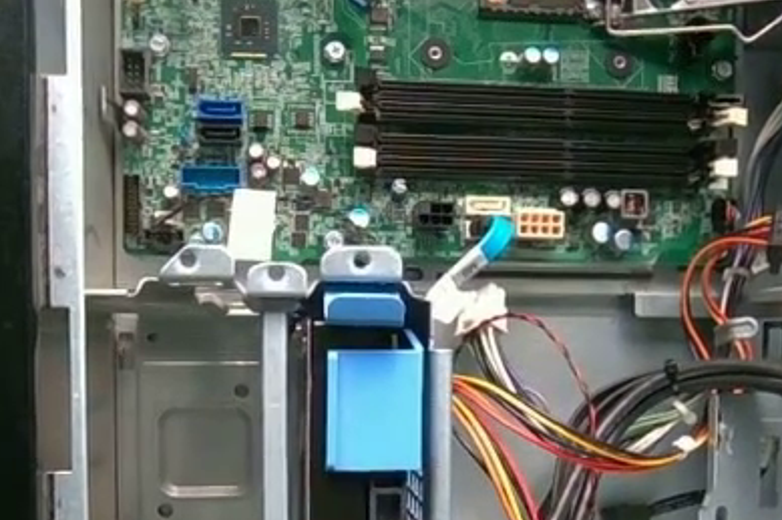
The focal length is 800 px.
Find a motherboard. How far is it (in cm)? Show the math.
Location: (366, 61)
Endpoints: (120, 66), (733, 78)
Span in pixels = √((733 − 120)² + (78 − 66)²) = 613 px
Real span ≈ 24.5 cm
Depth = focal length × real span ÷ span in pixels = 800 × 24.5 ÷ 613 = 32.0 cm
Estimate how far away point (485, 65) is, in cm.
31.7
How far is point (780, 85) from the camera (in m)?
0.339
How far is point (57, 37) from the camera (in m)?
0.154
